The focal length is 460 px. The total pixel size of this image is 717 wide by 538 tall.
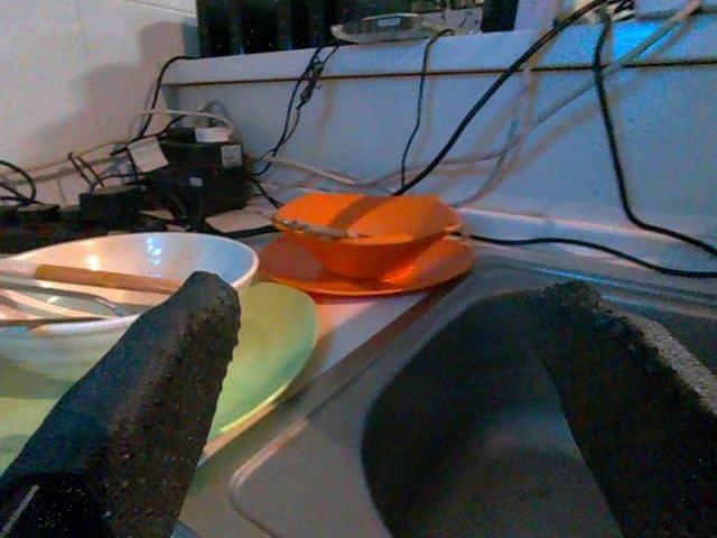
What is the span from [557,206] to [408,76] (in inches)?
9.23

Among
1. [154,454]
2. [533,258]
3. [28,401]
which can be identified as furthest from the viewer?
[533,258]

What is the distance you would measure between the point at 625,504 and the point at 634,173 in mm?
459

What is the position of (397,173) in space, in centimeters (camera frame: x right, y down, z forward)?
(5.3, -11.7, 58.5)

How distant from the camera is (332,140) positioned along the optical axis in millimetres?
642

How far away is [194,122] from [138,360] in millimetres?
787

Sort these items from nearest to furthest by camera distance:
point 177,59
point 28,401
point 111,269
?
1. point 28,401
2. point 111,269
3. point 177,59

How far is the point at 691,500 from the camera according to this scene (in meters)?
0.060

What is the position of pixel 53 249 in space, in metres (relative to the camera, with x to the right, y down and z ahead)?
(-0.209, -0.010, 0.309)

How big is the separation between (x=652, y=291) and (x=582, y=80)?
0.218m

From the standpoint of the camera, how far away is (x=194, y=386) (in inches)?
2.94

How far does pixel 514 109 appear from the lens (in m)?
0.487

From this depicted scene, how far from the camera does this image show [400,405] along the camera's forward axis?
0.977 ft

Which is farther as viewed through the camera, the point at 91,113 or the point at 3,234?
the point at 91,113

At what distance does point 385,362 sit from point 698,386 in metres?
0.250

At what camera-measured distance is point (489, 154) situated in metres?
0.518

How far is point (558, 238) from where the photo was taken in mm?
505

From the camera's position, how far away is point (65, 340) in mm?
201

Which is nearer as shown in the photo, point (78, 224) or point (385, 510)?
point (385, 510)

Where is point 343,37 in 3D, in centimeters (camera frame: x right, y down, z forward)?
(-1.5, -27.4, 54.3)

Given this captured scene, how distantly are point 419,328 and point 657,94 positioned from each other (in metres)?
0.319

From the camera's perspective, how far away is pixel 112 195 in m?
0.511

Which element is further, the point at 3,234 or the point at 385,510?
the point at 3,234
